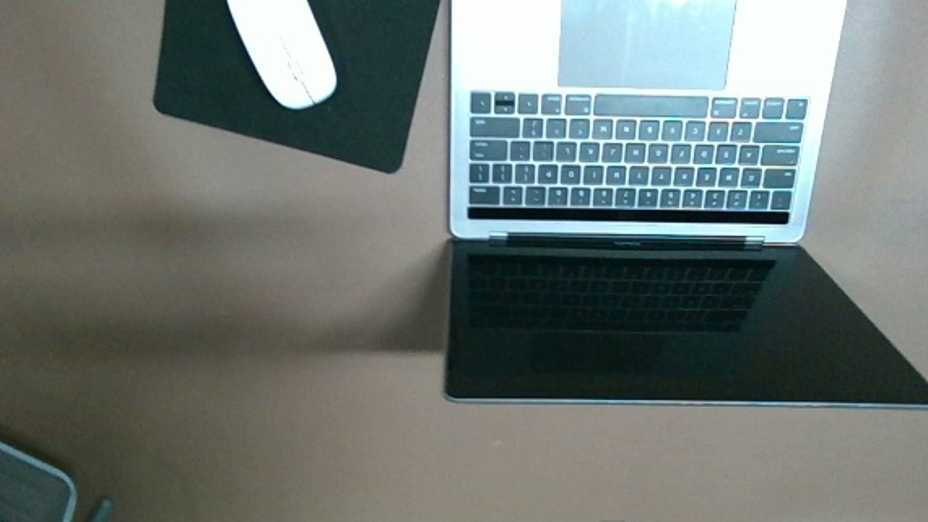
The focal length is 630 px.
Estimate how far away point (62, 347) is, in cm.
57.7
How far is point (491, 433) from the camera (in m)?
0.60
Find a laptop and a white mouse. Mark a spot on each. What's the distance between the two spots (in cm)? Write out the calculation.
Laptop: pixel (639, 108), depth ≈ 50.4 cm
White mouse: pixel (267, 2), depth ≈ 47.1 cm
Offset across the image ≈ 29.8 cm
Depth offset = 50.4 − 47.1 = 3.3 cm
Total distance = √(offset across the image² + depth offset²) = √(29.8² + 3.3²) = 30.0 cm
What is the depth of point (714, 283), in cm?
48.7
